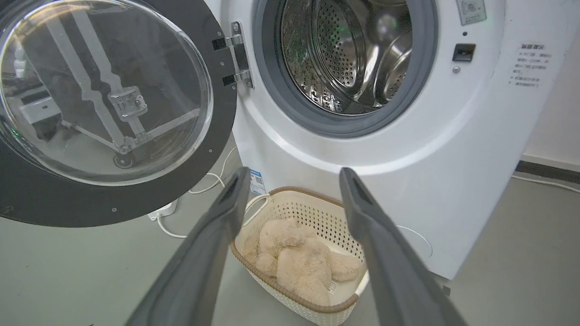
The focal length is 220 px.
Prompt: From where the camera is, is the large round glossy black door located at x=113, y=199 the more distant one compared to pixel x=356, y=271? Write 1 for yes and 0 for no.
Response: 0

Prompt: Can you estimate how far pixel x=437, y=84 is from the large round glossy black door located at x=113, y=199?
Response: Roughly 55.9 cm

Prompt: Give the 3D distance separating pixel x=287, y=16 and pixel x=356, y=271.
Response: Roughly 57.7 cm

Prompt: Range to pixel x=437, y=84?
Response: Roughly 31.4 cm

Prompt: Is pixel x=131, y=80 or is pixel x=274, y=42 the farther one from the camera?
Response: Pixel x=274, y=42

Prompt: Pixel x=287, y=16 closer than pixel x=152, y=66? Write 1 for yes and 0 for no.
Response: 0

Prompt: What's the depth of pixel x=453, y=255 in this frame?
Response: Roughly 42.6 cm

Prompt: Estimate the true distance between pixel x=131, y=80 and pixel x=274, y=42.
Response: Roughly 29.3 cm

